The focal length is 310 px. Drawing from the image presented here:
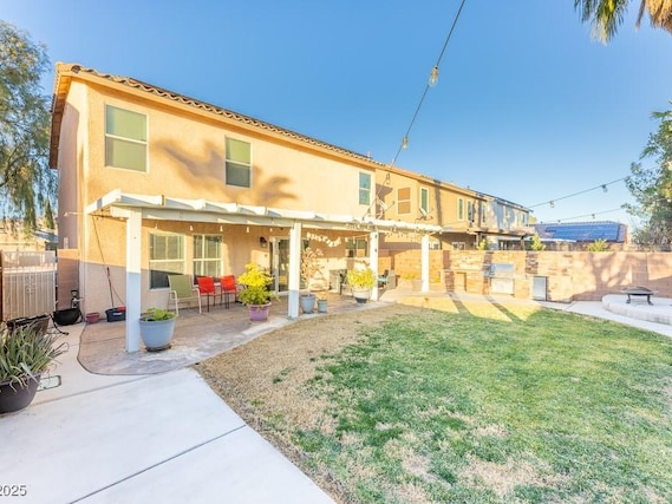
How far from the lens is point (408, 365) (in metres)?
5.26

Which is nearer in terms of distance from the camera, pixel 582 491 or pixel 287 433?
pixel 582 491

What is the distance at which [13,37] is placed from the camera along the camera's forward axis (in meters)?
11.3

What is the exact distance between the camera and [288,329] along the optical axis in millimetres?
7558

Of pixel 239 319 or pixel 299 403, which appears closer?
pixel 299 403

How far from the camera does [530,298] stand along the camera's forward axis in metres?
12.5

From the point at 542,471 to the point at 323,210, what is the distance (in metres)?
11.0

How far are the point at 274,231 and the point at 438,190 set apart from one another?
39.6 ft

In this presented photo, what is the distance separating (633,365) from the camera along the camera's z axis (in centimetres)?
530

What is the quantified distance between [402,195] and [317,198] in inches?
268

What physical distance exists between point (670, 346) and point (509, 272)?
7007 millimetres

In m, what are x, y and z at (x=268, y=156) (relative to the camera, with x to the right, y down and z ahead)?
(-2.39, -3.40, 11.10)

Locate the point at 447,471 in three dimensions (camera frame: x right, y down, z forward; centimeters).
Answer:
(97, 192, 273)

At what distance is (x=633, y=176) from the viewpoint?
16.6 m

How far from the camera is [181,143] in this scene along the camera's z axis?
9035 mm

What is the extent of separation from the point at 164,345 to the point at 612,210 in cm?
2634

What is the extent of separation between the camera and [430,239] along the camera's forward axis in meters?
19.2

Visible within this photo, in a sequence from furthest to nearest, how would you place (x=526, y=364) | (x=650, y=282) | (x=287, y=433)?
(x=650, y=282) > (x=526, y=364) > (x=287, y=433)

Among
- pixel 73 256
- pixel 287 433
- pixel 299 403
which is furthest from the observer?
pixel 73 256

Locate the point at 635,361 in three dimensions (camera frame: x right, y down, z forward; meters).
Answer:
(5.24, 1.91, 5.46)

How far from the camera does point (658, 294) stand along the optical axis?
10.6m

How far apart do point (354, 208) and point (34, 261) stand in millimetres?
11137

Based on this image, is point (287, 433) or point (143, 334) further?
point (143, 334)
